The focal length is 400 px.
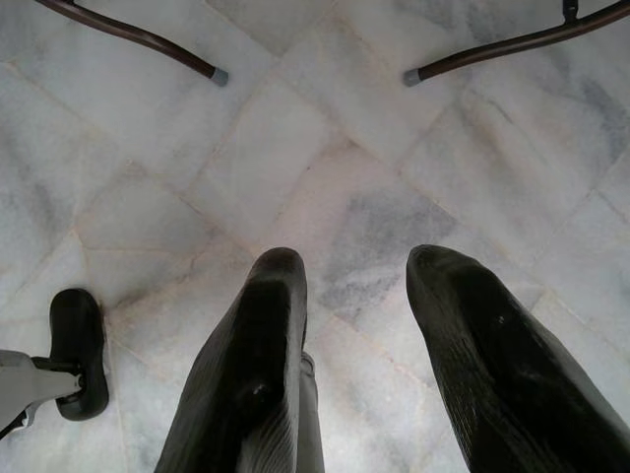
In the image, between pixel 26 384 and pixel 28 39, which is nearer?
pixel 26 384

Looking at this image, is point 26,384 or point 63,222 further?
point 63,222

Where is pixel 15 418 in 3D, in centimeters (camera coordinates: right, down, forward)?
(-32.6, 19.9, 43.3)

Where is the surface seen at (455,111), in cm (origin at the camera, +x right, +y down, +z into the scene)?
(24.0, -21.0, 68.3)

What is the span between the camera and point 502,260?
659mm

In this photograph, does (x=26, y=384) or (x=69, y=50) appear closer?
(x=26, y=384)

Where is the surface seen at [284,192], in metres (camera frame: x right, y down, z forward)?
(-0.051, -0.068, 0.656)

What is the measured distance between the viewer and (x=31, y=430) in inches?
23.75

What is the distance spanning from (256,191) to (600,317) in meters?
0.605

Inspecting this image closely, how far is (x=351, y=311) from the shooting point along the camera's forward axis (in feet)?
2.095

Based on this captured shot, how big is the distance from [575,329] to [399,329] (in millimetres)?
293

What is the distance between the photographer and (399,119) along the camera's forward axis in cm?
67.7

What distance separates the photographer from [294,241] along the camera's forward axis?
0.647 metres

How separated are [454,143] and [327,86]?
0.237m

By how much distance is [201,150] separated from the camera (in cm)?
65.9

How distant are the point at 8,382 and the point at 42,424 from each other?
24.4 centimetres

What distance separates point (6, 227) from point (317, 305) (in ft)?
1.686

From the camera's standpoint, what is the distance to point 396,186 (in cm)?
66.4

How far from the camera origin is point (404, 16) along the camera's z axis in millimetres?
700

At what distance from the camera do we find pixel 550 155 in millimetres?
681

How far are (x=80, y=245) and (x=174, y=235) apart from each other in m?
0.151
